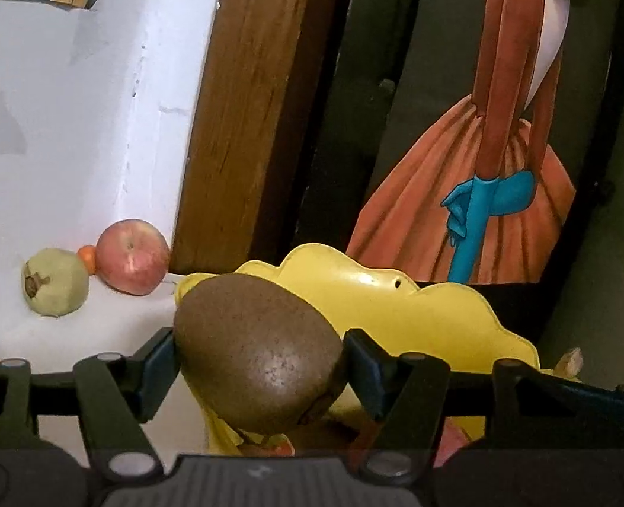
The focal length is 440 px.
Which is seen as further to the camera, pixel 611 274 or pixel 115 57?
pixel 611 274

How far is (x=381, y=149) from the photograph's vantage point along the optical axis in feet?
2.124

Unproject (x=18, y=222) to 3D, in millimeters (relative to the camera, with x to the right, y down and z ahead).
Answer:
(-212, -21, 268)

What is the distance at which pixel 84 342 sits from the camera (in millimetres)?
290

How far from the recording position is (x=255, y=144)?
0.387 meters

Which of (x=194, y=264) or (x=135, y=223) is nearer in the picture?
(x=135, y=223)

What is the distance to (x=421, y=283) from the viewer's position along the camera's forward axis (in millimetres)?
803

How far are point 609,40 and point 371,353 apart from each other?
1.081m

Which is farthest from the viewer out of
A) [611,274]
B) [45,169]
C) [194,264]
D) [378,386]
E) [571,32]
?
[611,274]

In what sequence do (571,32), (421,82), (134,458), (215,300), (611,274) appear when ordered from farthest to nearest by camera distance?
(611,274) → (571,32) → (421,82) → (215,300) → (134,458)

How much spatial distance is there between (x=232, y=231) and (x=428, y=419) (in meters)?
0.358

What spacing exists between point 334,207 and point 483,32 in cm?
39.1

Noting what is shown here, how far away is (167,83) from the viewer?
0.376m

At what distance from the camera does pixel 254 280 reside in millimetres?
143

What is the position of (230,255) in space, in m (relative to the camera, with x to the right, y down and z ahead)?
(-0.080, 0.002, 0.427)

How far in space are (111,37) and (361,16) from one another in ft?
1.201

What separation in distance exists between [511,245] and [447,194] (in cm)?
25.4

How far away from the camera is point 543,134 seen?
779mm

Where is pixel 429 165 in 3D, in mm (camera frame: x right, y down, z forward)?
(196, -142, 696)

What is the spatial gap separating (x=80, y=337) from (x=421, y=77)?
0.576 m

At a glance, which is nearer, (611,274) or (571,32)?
(571,32)

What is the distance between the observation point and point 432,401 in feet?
0.280

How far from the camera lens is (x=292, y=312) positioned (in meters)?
0.134
